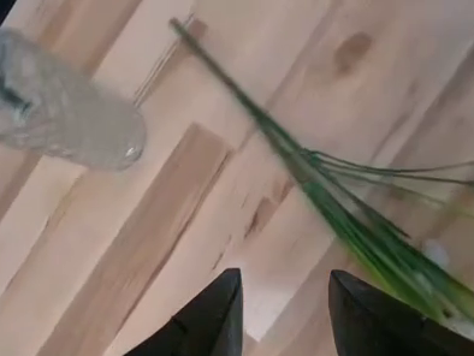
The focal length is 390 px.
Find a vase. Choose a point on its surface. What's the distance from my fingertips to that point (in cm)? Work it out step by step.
Where the fingertips would meet: pixel (292, 283), depth ≈ 10.9 cm
Vase: pixel (31, 106), depth ≈ 18.7 cm
Forward = object depth - fingertip depth = 18.7 - 10.9 = 7.8 cm
Right of the fingertips ≈ -11.8 cm
Down from the fingertips ≈ -7.2 cm
Total distance = sqrt(forward^2 + right^2 + down^2) = sqrt(7.8^2 + (-11.8)^2 + (-7.2)^2) = 15.9 cm
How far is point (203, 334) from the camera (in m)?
0.07
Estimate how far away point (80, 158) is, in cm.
24.1
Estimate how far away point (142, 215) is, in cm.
28.9
